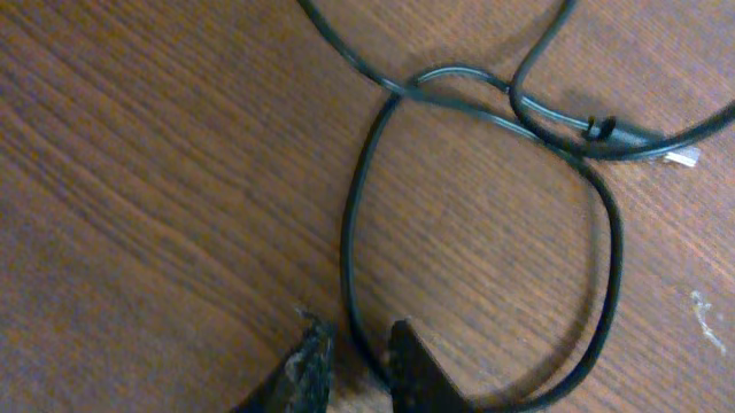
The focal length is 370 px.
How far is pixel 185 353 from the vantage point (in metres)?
0.092

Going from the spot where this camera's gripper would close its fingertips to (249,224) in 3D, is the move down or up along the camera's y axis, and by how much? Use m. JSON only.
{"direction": "up", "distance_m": 0.029}

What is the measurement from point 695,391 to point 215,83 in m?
0.172

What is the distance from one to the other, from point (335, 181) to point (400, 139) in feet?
0.078

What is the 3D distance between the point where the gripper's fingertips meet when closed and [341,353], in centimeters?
0.9

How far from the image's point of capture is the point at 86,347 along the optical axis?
8.9 cm

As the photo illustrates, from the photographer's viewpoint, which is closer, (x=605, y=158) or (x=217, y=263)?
(x=217, y=263)

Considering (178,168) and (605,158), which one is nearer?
(178,168)

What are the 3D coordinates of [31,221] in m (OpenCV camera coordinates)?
(-0.084, 0.004, 0.092)

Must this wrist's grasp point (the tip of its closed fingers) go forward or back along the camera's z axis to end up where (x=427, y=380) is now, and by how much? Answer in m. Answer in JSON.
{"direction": "back", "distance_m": 0.026}

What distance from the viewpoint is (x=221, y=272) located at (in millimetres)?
97

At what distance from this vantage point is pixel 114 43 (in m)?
0.103

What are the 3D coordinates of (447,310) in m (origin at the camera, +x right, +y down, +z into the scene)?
(0.022, 0.029, 0.106)

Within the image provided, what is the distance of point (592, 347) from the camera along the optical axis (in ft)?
0.364

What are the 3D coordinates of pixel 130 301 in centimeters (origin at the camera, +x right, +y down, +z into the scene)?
(-5.9, 2.3, 9.2)

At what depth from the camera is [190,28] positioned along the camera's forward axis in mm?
107

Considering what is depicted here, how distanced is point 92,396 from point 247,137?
74mm

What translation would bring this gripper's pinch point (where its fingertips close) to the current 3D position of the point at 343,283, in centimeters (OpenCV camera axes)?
(-0.6, -1.3, 0.6)

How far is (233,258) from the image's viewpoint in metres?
0.098

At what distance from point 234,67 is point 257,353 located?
0.080 meters

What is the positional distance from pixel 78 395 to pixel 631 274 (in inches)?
6.19

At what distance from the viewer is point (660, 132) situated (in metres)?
0.131

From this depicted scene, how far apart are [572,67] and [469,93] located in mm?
42

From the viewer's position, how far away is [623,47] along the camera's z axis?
13.5 centimetres
